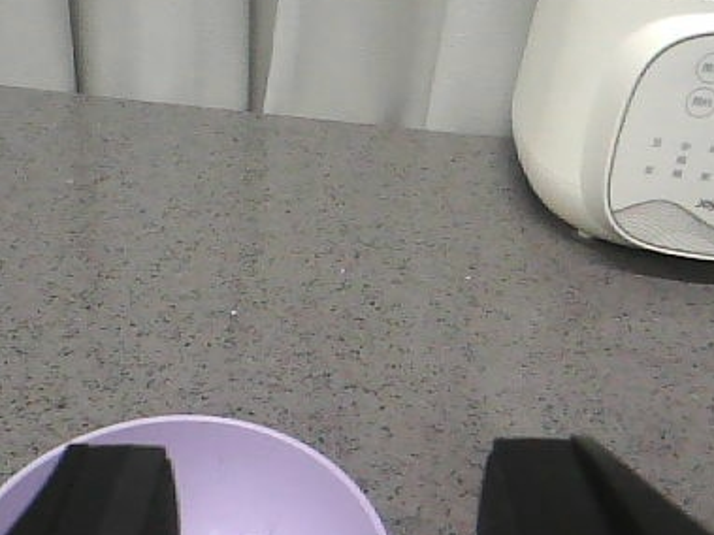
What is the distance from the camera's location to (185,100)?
70.4 centimetres

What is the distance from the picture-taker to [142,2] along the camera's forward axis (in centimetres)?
67.4

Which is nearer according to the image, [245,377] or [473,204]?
[245,377]

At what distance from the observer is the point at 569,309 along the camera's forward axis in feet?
1.72

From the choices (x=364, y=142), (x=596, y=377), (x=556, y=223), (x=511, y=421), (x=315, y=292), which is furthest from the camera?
(x=364, y=142)

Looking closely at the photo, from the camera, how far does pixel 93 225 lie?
21.62 inches

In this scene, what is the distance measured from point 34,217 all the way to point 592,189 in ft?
1.07

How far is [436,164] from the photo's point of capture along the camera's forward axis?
0.66 meters

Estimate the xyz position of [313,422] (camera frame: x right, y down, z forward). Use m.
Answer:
(-0.020, 0.071, 0.427)

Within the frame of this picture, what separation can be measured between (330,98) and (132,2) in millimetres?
160

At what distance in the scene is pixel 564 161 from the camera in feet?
1.82

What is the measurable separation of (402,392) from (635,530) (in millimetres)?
362

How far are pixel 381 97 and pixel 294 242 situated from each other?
0.639 feet

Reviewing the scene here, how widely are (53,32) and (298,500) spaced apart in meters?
0.48

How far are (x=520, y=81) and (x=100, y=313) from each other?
1.074 ft

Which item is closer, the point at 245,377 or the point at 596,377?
the point at 245,377

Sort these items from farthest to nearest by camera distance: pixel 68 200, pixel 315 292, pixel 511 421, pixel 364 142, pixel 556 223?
pixel 364 142 > pixel 556 223 > pixel 68 200 > pixel 315 292 > pixel 511 421

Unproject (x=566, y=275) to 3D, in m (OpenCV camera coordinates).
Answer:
(0.123, 0.005, 0.554)

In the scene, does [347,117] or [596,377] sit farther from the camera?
[347,117]

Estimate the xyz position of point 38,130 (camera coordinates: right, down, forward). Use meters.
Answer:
(-0.222, -0.095, 0.644)

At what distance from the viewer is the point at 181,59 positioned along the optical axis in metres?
0.69

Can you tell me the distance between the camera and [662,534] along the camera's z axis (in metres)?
0.09

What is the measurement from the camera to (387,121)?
713 millimetres
